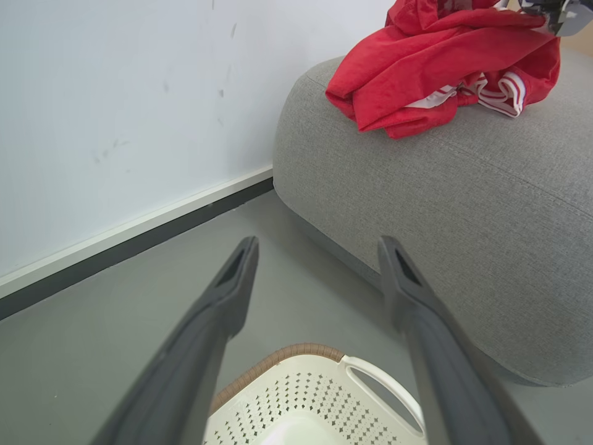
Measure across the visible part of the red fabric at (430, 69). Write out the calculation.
Real size ~ 24.6 cm
Endpoints: (337, 69), (558, 69)
Size in the image = 558 - 337 = 221 px
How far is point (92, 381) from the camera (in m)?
0.389
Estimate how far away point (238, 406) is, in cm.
31.2
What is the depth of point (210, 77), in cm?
47.4
